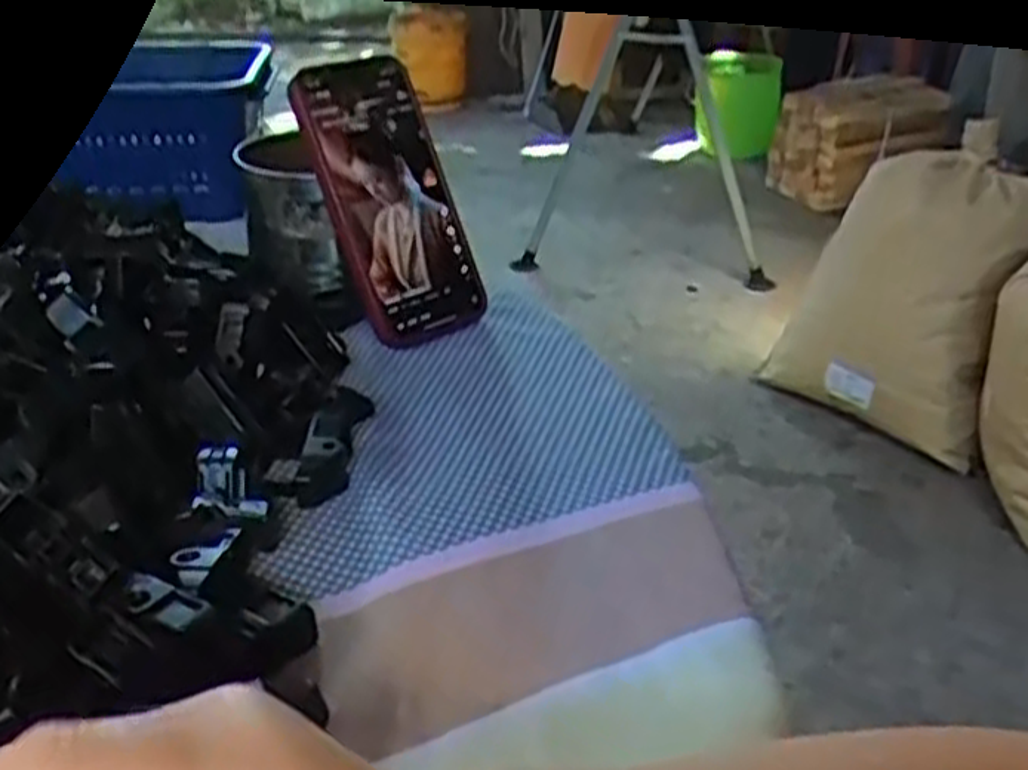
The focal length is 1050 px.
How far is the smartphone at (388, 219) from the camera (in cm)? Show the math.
Edge pixels: (341, 62), (435, 338)
Real size parallel to the image plane ≈ 16.5 cm
Size in pixels = √((435 − 341)² + (338 − 62)²) = 292 px
Depth = focal length × real size / size in pixels = 1050 × 16.5 / 292 = 59.3 cm
